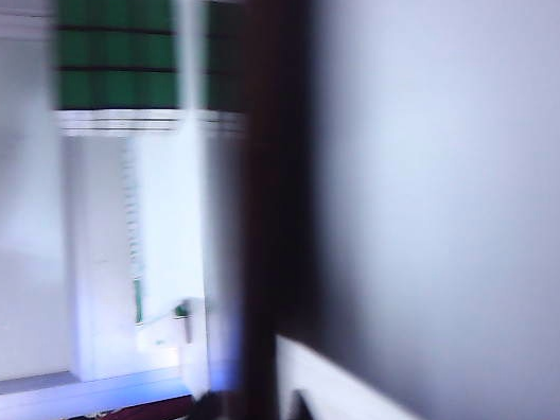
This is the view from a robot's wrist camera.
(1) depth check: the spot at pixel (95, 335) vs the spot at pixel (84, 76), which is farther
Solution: The spot at pixel (95, 335) is farther.
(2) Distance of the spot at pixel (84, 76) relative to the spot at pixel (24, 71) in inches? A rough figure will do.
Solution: It comes to 26 inches.
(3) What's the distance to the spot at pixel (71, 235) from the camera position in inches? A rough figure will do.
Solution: Approximately 30 inches.
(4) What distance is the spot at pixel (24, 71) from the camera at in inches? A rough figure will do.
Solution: Looks like 31 inches.
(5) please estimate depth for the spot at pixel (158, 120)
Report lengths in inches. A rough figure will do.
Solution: The spot at pixel (158, 120) sits about 10 inches away.
